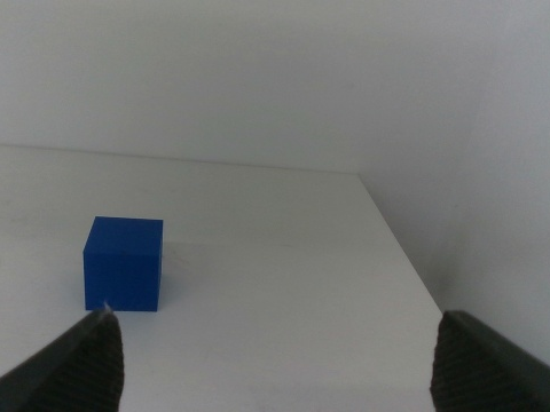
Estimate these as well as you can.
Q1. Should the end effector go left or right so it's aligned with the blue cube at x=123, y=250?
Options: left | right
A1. left

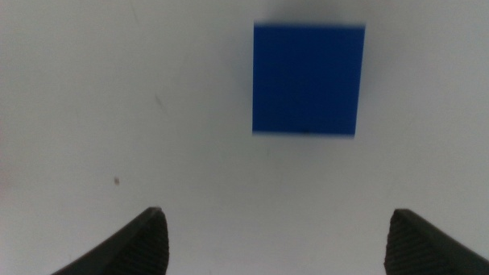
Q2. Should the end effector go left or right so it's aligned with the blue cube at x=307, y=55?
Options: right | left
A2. right

